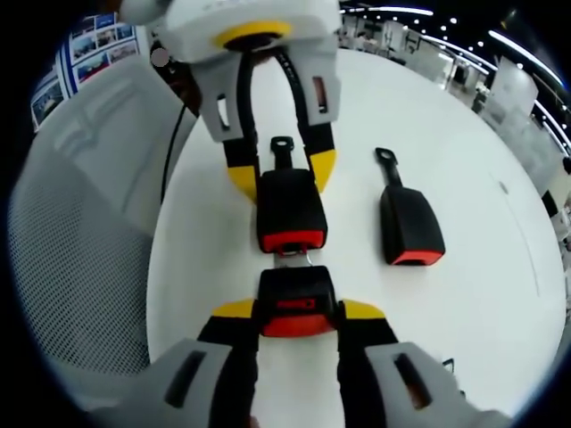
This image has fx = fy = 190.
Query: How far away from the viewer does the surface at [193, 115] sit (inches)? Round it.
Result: about 11 in
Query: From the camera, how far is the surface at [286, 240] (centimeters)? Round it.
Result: about 13 cm
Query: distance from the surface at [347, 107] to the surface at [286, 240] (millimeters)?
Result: about 291 mm
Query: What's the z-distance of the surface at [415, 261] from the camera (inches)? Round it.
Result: about 5 in
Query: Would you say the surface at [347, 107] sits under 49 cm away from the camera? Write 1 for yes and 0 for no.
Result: 1
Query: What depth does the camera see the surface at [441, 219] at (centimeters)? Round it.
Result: about 16 cm
